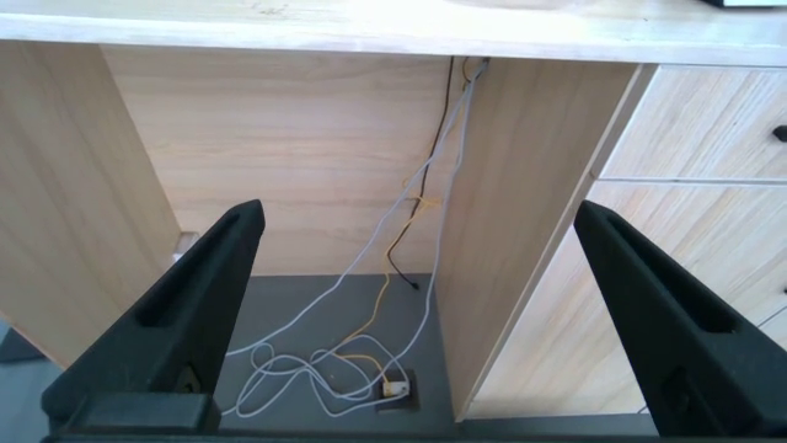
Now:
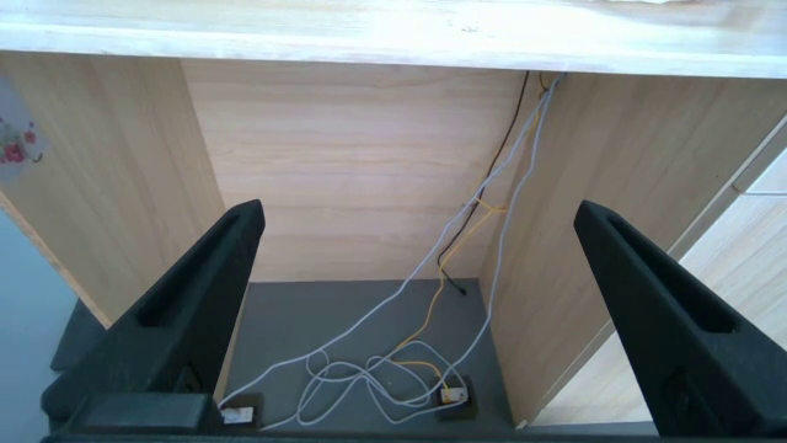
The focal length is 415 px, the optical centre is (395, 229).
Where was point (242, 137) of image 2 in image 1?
[176, 129]
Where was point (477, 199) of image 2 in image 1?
[419, 193]
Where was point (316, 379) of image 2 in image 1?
[259, 372]
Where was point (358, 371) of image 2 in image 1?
[302, 364]
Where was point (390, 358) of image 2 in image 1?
[335, 352]
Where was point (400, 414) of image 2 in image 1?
[339, 407]
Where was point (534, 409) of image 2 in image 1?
[466, 401]
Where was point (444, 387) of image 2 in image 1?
[385, 380]
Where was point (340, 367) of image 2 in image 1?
[284, 360]
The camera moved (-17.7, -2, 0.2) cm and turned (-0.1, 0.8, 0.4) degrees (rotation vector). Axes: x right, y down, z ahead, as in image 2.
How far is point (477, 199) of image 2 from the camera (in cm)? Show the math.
In image 1: (419, 193)
Lens distortion: small
Without the rotation = (419, 193) rotated by (0.1, -0.8, -0.4) degrees = (413, 192)
Disparity in x = 413 - 477 = -64 px
Pixels from centre = 413 - 395 = 18 px
Depth = (focal length · move right - pixels from centre · move ahead) / disparity = (415 · (-17.7) - 18 · 0.2) / (-64) = (-7345.5 - 3.6) / (-64) = -7349.1 / (-64) = 114.8 cm
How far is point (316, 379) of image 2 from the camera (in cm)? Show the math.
In image 1: (259, 372)
Lens distortion: small
Without the rotation = (259, 372) rotated by (0.1, -0.8, -0.4) degrees = (254, 373)
Disparity in x = 254 - 316 = -62 px
Pixels from centre = 254 - 395 = -141 px
Depth = (focal length · move right - pixels from centre · move ahead) / disparity = (415 · (-17.7) - (-141) · 0.2) / (-62) = (-7345.5 - (-28.2)) / (-62) = -7317.3 / (-62) = 118.0 cm
